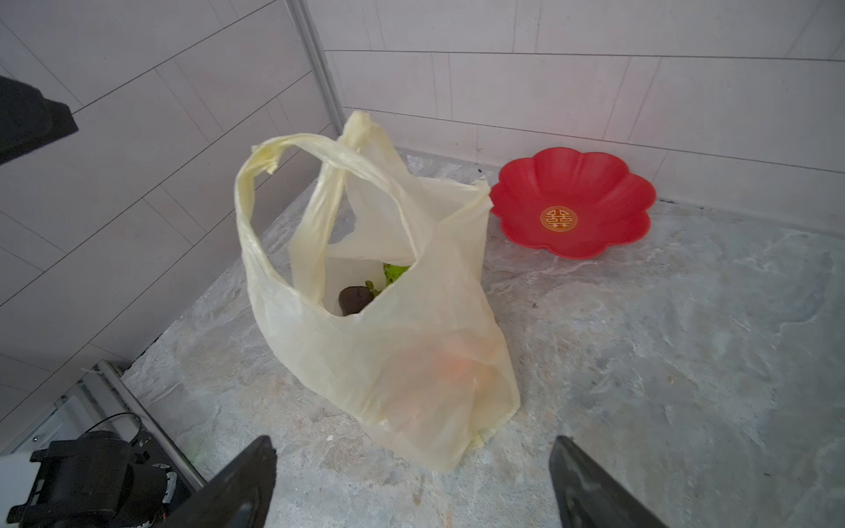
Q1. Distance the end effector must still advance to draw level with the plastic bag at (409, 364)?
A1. 0.142 m

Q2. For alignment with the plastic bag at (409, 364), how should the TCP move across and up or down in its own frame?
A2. 0.002 m left and 0.092 m down

